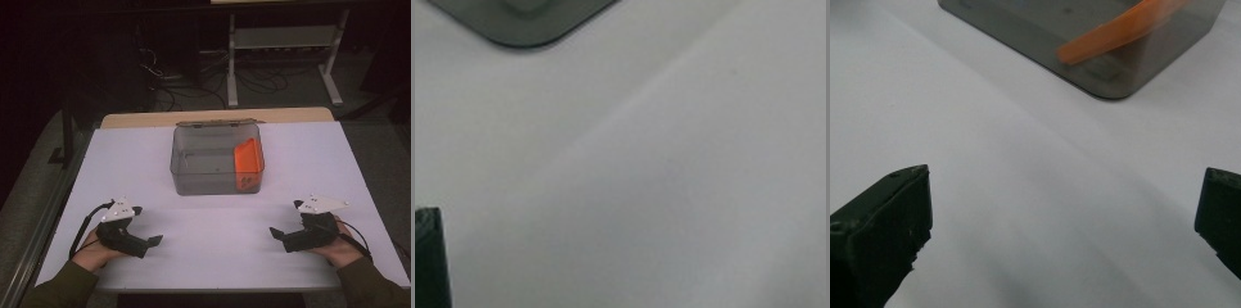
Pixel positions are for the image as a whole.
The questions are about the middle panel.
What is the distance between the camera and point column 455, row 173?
15.8 centimetres
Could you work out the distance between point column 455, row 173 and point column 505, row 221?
2.6 centimetres
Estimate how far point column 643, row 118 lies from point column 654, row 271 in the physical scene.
6.0 centimetres
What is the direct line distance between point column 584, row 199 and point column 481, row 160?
3.8 centimetres
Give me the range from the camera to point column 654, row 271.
13.7 centimetres
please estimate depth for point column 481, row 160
16.2 centimetres
